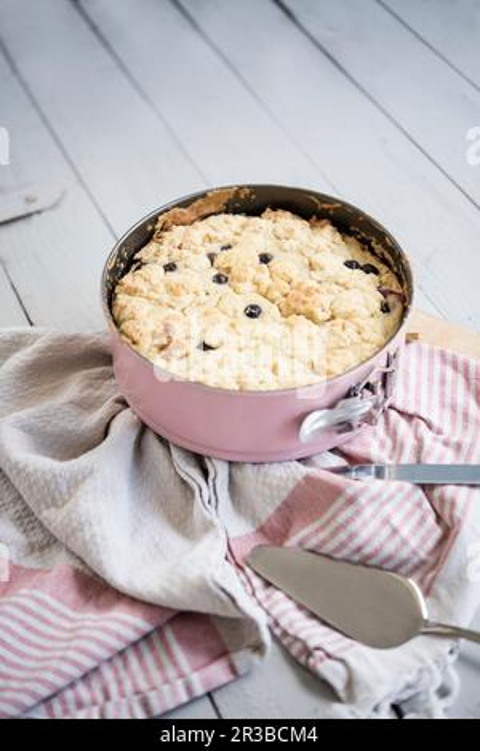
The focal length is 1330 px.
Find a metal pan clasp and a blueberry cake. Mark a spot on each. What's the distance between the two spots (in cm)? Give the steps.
Metal pan clasp: at (356, 404), depth ≈ 80.5 cm
Blueberry cake: at (256, 300), depth ≈ 86.8 cm
Gap in the image plane ≈ 8.9 cm
Depth gap = 86.8 − 80.5 = 6.3 cm
Total distance = √(gap in the image plane² + depth gap²) = √(8.9² + 6.3²) = 10.9 cm
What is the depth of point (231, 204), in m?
0.93
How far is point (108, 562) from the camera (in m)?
0.79
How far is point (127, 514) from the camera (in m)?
0.83
